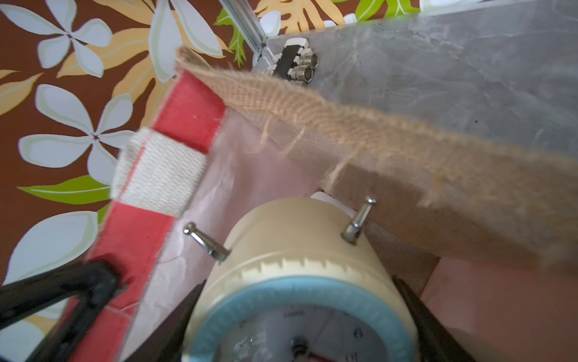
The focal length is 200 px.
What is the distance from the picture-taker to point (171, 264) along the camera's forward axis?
0.124m

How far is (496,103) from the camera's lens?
0.245 metres

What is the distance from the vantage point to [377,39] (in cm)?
35.1

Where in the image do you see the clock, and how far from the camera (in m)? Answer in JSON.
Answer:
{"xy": [296, 247], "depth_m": 0.064}

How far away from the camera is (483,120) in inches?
9.69

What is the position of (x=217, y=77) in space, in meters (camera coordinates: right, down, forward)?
(-0.032, -0.043, 0.091)

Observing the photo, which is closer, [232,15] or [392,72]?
[392,72]

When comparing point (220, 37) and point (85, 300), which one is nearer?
point (85, 300)

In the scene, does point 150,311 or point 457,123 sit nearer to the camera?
point 150,311

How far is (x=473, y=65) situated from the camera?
0.886 ft

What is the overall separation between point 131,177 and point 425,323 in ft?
0.424

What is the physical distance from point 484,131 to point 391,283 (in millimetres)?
281

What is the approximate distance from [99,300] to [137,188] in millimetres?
52

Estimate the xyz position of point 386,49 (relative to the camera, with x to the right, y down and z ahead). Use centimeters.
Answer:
(16.4, -20.1, 33.6)

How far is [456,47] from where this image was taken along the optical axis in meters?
0.287

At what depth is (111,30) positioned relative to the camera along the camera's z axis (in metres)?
0.307

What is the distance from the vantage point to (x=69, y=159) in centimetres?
29.7

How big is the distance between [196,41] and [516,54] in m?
0.515
